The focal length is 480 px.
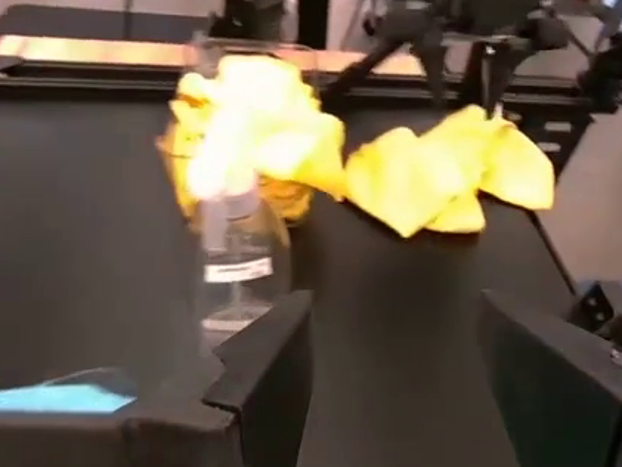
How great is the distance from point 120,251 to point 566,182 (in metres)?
1.94

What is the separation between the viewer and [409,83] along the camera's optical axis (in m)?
0.78

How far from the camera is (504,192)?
0.60 meters

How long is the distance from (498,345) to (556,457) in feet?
0.08

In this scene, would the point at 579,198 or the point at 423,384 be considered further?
the point at 579,198

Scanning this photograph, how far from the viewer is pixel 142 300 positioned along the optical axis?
0.48 metres

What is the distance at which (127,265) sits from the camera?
1.664ft

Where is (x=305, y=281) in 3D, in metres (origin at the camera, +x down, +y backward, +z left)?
(0.050, -0.504, 0.005)

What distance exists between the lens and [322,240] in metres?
0.55

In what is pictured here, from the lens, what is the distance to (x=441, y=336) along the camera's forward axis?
463 mm

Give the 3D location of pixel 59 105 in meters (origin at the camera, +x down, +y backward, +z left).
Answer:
(-0.178, -0.697, 0.347)

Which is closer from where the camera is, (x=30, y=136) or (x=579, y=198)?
(x=30, y=136)

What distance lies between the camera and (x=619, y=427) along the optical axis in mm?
56

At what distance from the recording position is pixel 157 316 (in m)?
0.47

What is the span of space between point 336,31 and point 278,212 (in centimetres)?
75.6

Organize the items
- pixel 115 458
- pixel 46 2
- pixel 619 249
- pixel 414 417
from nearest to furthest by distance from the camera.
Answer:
pixel 115 458, pixel 414 417, pixel 619 249, pixel 46 2

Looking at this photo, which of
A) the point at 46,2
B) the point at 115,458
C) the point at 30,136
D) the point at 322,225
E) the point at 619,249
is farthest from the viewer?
the point at 46,2

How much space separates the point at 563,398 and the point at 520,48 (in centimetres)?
47.9

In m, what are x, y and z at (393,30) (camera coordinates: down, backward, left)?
(-0.194, -0.452, -0.080)

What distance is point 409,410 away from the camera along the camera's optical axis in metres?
0.41

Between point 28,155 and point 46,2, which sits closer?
point 28,155

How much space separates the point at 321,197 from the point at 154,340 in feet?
0.84

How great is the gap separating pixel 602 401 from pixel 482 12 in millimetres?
457
